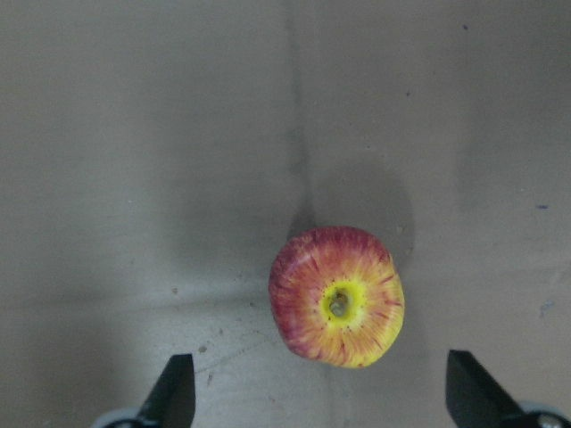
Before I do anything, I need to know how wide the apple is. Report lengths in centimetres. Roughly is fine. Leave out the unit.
6
